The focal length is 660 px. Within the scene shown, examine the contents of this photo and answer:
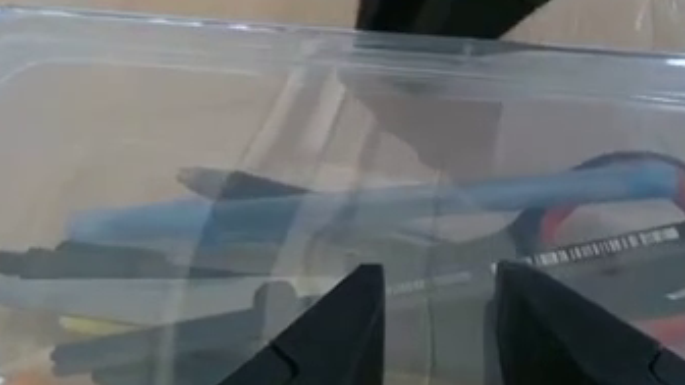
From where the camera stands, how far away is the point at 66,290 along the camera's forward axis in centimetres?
12.8

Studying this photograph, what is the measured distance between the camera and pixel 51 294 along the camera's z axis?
0.421ft

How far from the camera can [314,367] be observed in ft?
0.231

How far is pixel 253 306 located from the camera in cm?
12.3

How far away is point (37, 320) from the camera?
12.6 centimetres

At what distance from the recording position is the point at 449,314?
0.120 meters

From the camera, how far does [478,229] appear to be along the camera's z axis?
128mm

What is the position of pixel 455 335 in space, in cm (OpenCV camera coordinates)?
(2.0, 2.5, 11.8)

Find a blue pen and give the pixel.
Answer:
(314, 210)

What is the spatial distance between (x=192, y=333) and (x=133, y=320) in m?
0.012

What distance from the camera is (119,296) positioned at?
0.414 feet

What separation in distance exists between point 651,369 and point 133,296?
92 millimetres

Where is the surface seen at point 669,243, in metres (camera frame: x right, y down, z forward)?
(0.063, 0.010, 0.124)

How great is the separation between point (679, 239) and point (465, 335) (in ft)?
0.151
